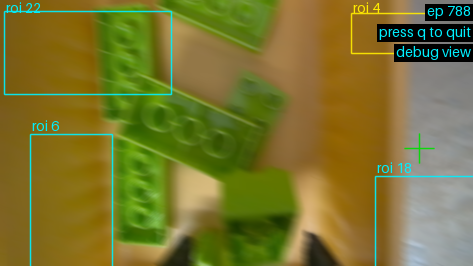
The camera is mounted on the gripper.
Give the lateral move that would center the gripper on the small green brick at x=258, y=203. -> The sideways correction needed to align the end effector with the small green brick at x=258, y=203 is 0.005 m right.
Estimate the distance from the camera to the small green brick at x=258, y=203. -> The distance from the camera to the small green brick at x=258, y=203 is 0.094 m.
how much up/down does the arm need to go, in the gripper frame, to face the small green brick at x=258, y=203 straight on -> In the wrist camera image, the vertical offset of the small green brick at x=258, y=203 from the gripper's pointing line is 0.017 m up.
